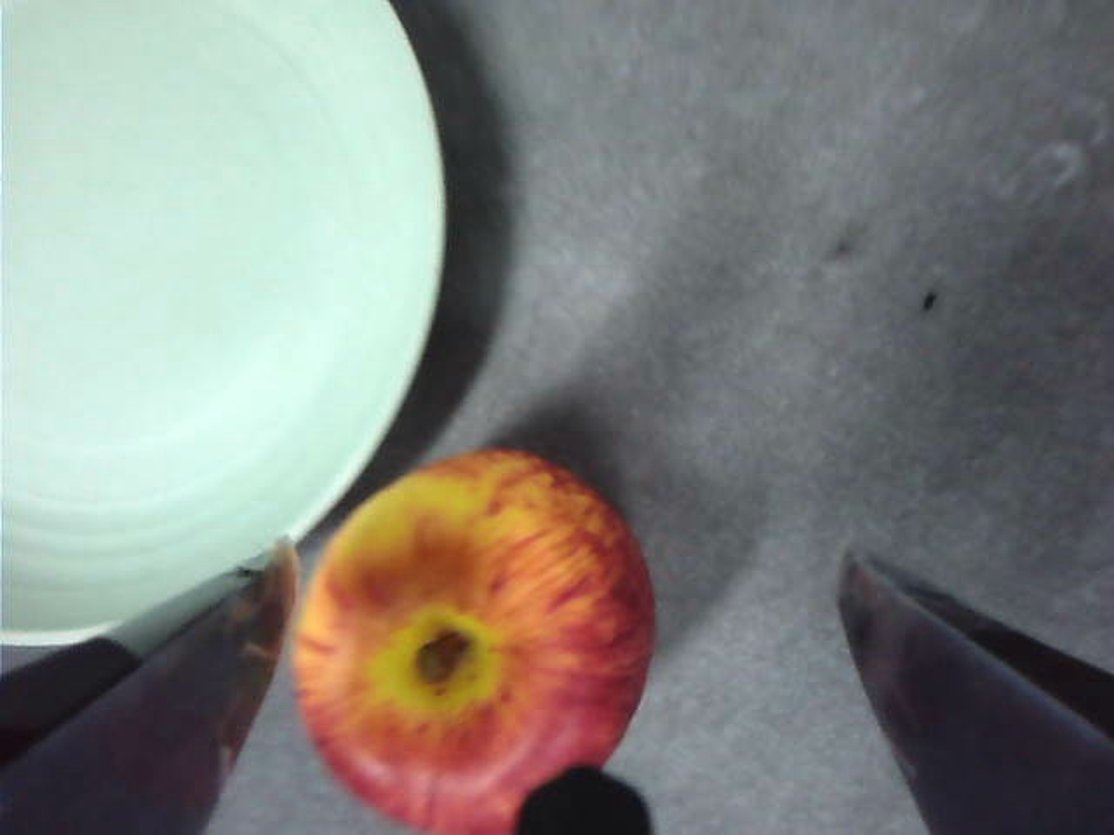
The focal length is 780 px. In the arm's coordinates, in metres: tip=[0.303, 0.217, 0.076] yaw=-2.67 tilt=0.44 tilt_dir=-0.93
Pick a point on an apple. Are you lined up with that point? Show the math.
Apple: at (474, 647)
Spot straight below the gripper: (572, 563)
Gap right in the image ≈ -0.017 m
Gap up in the image ≈ -0.016 m
Image right, in the arm's axes = (cos(yaw), sin(yaw)) = (cos(-2.67), sin(-2.67)) = (-0.891, -0.454)
Image up, in the arm's axes = (-sin(yaw), cos(yaw)) = (0.454, -0.891)
Move = gap right · image right + gap up · image up = -0.017 · (-0.891, -0.454) + (-0.016) · (0.454, -0.891) = (0.008, 0.022) m
New position = tip + move = (0.303, 0.217) + (0.008, 0.022) = (0.311, 0.239) m
Distance to move = √(0.008² + 0.022²) = 0.023 m
Lined up (within 0.02 m)? 0.023 ≥ 0.02, so no
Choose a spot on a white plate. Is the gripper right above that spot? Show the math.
White plate: at (227, 195)
Spot straight below the gripper: (572, 563)
Gap right in the image ≈ -0.094 m
Gap up in the image ≈ 0.086 m
Image right, in the arm's axes = (cos(yaw), sin(yaw)) = (cos(-2.67), sin(-2.67)) = (-0.891, -0.454)
Image up, in the arm's axes = (-sin(yaw), cos(yaw)) = (0.454, -0.891)
Move = gap right · image right + gap up · image up = -0.094 · (-0.891, -0.454) + 0.086 · (0.454, -0.891) = (0.123, -0.034) m
New position = tip + move = (0.303, 0.217) + (0.123, -0.034) = (0.426, 0.183) m
Distance to move = √(0.123² + (-0.034)²) = 0.128 m
Lined up (within 0.02 m)? 0.128 ≥ 0.02, so no
